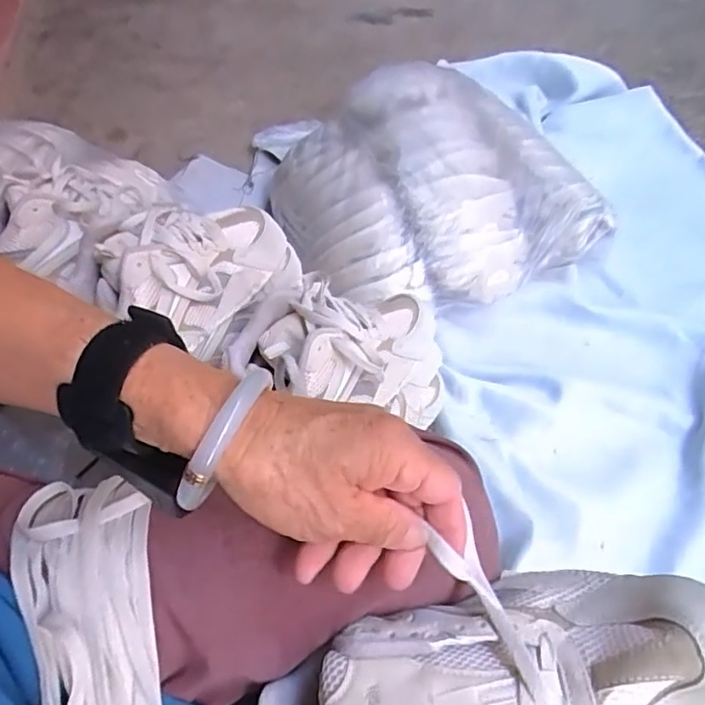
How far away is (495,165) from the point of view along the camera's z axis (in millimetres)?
835

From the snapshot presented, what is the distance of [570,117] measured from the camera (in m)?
1.081

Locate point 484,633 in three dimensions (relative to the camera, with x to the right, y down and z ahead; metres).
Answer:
(0.063, 0.134, 0.273)

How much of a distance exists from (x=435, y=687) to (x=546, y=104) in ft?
3.579

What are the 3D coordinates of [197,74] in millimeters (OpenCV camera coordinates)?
(-303, -543, 1122)

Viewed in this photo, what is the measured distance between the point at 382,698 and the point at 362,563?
0.191 feet

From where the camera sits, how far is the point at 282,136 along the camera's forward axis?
105.3cm

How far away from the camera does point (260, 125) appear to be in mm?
1087

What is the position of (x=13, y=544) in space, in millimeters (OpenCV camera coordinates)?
(-182, 103, 308)

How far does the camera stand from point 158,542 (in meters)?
0.308

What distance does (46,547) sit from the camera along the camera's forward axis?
0.304m

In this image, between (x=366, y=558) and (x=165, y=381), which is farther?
(x=366, y=558)

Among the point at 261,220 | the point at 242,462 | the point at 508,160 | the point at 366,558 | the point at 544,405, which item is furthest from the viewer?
the point at 508,160

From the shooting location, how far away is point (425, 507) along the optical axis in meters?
0.267

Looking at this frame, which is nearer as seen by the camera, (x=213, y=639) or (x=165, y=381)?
(x=165, y=381)

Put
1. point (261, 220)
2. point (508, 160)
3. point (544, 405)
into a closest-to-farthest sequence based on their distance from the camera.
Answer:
point (261, 220) → point (544, 405) → point (508, 160)

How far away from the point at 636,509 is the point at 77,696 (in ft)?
2.190

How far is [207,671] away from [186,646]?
0.053 ft

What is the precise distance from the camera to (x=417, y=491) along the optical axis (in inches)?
9.99

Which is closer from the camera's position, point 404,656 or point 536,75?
point 404,656

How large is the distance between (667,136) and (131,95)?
1081 millimetres

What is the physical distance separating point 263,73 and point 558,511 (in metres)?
1.007

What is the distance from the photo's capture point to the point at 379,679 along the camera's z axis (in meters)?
0.263
